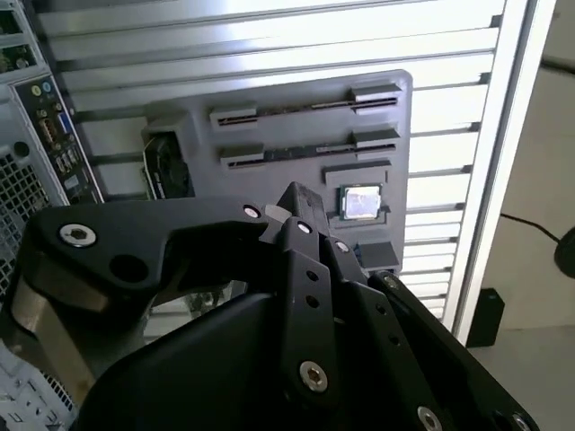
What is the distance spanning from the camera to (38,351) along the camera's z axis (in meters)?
0.07

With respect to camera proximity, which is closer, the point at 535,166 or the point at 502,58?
the point at 502,58

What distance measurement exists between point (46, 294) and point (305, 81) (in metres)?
0.25

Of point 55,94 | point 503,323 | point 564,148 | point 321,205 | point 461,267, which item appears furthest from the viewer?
point 503,323

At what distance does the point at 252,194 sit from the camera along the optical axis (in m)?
0.33

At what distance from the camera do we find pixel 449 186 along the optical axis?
331mm

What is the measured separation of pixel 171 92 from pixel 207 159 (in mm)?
61

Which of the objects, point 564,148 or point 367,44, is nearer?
point 367,44

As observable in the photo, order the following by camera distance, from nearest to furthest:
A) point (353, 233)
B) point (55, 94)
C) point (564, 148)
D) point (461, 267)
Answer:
point (55, 94), point (353, 233), point (461, 267), point (564, 148)

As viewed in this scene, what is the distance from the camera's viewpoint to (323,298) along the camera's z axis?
0.280ft

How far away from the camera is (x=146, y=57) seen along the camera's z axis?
272 millimetres

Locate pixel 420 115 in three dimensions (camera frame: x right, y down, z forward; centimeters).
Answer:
(11.2, -8.3, 29.6)

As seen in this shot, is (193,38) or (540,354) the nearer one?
(193,38)

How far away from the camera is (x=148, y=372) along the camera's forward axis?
0.06 metres

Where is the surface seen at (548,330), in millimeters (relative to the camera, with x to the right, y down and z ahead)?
(1257, 558, 1687)

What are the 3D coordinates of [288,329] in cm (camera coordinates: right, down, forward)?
(0.0, 2.3, 7.0)

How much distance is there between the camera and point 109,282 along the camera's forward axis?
6.2 centimetres

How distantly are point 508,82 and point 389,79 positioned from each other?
3.92 inches

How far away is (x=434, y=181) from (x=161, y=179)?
0.24 meters

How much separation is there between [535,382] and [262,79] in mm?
1913

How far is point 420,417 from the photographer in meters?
0.06

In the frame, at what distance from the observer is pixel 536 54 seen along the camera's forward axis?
0.27 meters

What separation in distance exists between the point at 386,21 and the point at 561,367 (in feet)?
6.41
